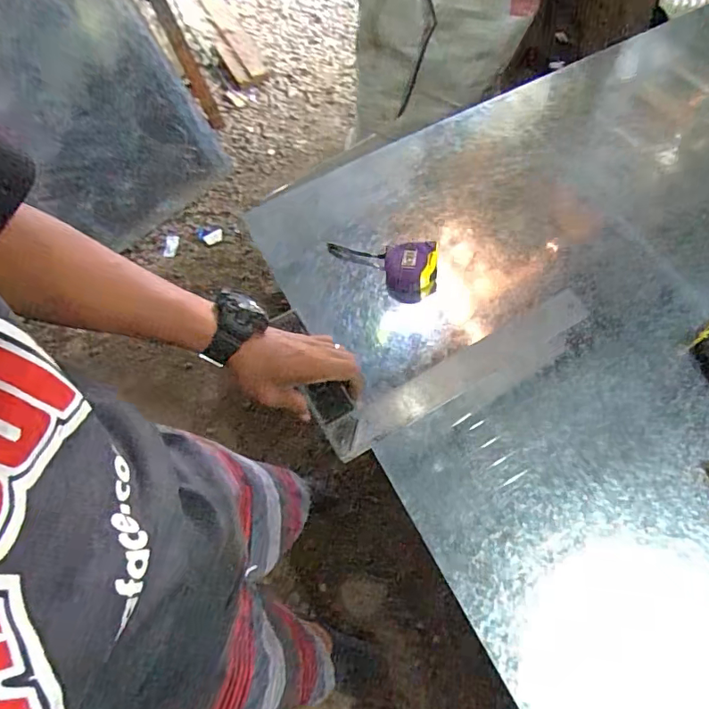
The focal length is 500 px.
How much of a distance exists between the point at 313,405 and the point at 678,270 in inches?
20.80

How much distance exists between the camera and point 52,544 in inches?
12.06

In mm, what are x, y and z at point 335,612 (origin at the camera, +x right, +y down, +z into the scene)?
(-40, 641, 1244)

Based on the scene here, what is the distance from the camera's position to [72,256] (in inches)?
17.17

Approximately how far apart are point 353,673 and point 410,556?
0.954 ft

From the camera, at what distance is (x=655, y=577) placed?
19.77 inches

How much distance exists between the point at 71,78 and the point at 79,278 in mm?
1374

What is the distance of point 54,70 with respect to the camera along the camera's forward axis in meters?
1.472

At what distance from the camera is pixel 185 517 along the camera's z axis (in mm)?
474

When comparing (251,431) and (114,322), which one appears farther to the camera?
(251,431)

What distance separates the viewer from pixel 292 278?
2.378 feet

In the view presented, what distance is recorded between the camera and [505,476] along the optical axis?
0.564m

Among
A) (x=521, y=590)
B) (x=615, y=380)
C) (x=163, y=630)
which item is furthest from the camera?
(x=615, y=380)

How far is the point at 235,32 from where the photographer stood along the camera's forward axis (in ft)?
6.779

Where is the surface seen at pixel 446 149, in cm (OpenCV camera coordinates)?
(15.1, -32.8, 79.3)

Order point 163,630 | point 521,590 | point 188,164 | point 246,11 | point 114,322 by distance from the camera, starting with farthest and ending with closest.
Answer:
point 246,11 → point 188,164 → point 521,590 → point 114,322 → point 163,630

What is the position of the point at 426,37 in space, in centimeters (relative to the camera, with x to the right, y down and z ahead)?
(15.9, -67.6, 106.3)

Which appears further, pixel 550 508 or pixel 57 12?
pixel 57 12

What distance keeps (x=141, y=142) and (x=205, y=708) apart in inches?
63.21

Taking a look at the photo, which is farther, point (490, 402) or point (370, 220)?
point (370, 220)

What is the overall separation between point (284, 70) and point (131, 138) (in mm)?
689

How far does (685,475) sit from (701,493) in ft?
0.079

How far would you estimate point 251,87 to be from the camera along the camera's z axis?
1976 millimetres
